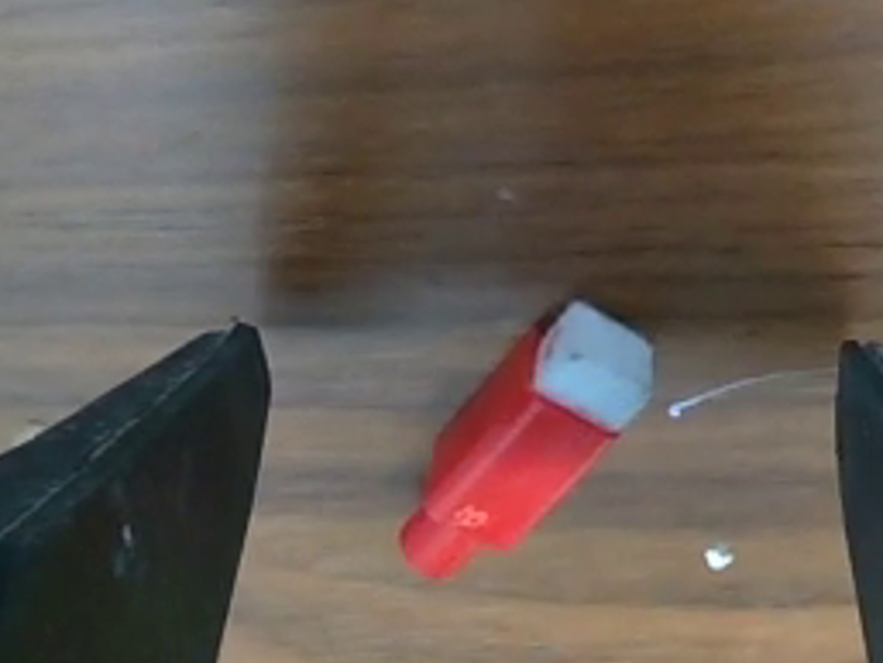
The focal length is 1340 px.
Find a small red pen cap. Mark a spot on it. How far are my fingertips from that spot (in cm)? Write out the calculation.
Where the fingertips would meet: pixel (545, 363), depth ≈ 14.8 cm
Small red pen cap: pixel (523, 441), depth ≈ 15.0 cm
Ahead = object depth - fingertip depth = 15.0 - 14.8 = 0.2 cm
Right of the fingertips ≈ -0.3 cm
Down from the fingertips ≈ 0.9 cm
Straight-line distance = √(ahead² + right² + down²) = √(0.2² + (-0.3)² + 0.9²) = 1.0 cm
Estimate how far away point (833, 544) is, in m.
0.172
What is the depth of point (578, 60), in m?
0.139
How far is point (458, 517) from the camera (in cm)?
15.7
